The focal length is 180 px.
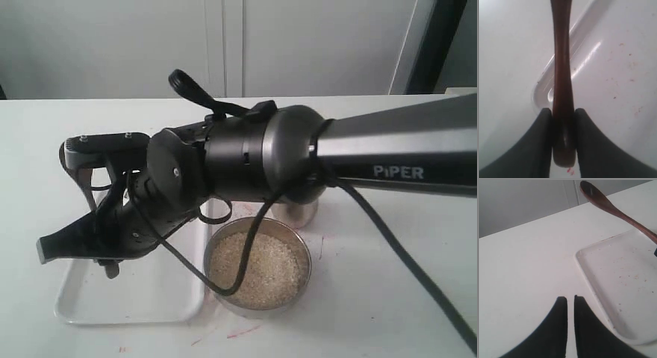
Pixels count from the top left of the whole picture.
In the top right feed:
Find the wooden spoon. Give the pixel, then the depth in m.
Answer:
[563, 74], 0.109 m

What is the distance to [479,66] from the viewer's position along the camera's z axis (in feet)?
0.989

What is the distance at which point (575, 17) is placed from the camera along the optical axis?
258mm

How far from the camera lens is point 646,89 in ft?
0.702

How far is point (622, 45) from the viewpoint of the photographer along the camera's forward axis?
0.231 metres

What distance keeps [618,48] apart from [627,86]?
0.049 metres

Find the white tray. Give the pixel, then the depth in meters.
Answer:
(620, 56), 0.230 meters

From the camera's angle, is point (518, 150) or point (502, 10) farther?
point (502, 10)

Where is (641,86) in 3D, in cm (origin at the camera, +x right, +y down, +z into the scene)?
(8.5, -0.3, 21.6)

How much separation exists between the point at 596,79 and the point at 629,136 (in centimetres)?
7.6

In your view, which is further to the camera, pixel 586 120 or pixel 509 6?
pixel 509 6

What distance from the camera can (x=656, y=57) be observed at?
217mm

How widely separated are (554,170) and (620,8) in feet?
0.732

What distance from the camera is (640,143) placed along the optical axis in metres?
0.207

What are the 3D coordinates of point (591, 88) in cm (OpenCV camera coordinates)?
(2.9, -0.1, 23.4)

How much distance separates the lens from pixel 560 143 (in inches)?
4.42

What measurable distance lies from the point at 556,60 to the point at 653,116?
0.148 meters

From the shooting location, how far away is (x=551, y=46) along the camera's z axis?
0.867ft
